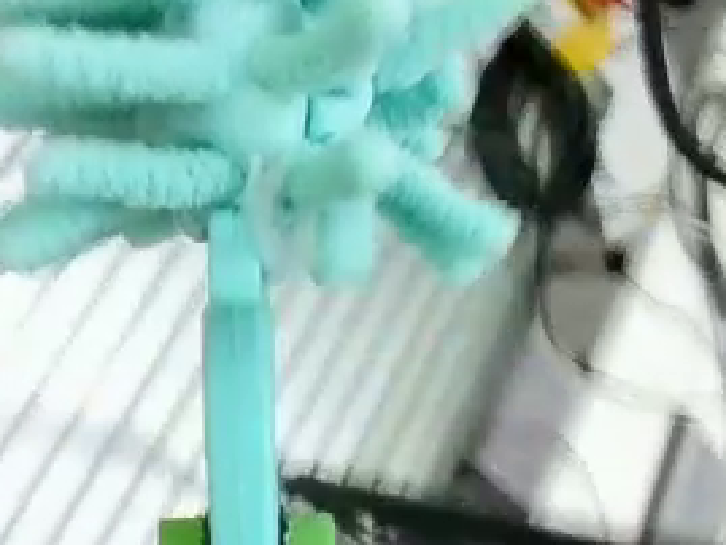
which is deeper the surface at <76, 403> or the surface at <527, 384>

The surface at <527, 384>.

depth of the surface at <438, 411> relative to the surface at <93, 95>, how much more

67 cm.

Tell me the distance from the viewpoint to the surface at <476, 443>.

80 cm.

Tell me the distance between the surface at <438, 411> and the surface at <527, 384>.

8 cm.

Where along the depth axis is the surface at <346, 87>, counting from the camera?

12 cm.

